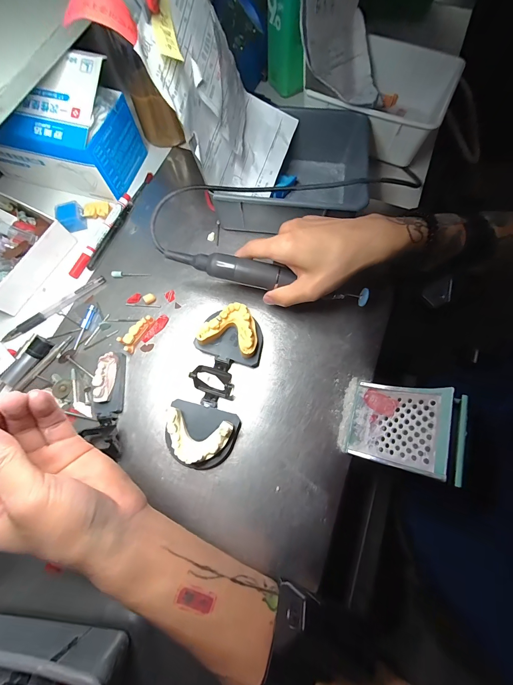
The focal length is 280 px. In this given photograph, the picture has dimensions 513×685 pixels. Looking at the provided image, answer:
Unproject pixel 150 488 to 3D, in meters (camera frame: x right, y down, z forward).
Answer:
(-0.104, 0.144, 0.277)

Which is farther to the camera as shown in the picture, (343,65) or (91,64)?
(343,65)

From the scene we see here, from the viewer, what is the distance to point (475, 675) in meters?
0.219

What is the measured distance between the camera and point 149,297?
33.4cm

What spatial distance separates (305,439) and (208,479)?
0.105 metres

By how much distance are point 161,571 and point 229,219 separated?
1.154 ft

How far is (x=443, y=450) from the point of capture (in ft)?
0.748

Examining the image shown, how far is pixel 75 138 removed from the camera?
12.60 inches

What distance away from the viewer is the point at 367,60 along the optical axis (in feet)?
1.309

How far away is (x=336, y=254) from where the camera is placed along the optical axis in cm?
25.2

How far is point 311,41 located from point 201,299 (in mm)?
315

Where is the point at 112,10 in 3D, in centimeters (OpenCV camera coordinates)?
(-9.7, -22.4, 19.0)

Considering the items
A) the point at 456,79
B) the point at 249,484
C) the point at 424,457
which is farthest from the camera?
the point at 456,79

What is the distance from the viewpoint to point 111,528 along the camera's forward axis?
17.7 centimetres

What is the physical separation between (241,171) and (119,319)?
9.29 inches

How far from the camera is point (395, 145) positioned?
368 millimetres

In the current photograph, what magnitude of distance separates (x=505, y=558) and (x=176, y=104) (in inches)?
19.83

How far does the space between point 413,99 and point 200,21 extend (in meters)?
0.329

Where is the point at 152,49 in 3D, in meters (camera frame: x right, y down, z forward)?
(-0.080, -0.225, 0.217)

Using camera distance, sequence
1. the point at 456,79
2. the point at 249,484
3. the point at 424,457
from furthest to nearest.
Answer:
the point at 456,79, the point at 249,484, the point at 424,457

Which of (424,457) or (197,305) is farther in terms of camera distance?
(197,305)

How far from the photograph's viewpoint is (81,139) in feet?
1.052

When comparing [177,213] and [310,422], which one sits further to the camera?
[177,213]
